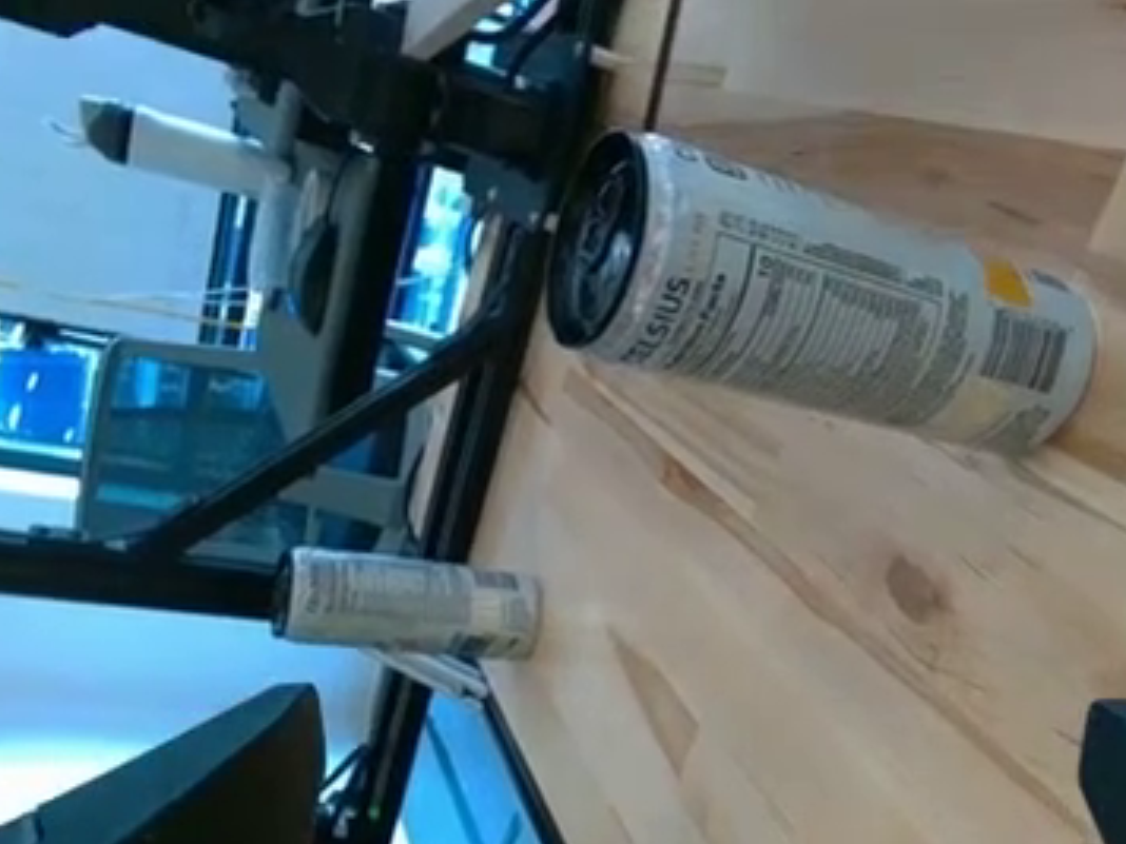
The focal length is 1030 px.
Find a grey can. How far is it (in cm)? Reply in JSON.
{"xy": [732, 279], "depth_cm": 24.8}
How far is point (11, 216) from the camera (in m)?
2.57
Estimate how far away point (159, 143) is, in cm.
128.4
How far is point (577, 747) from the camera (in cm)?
59.5
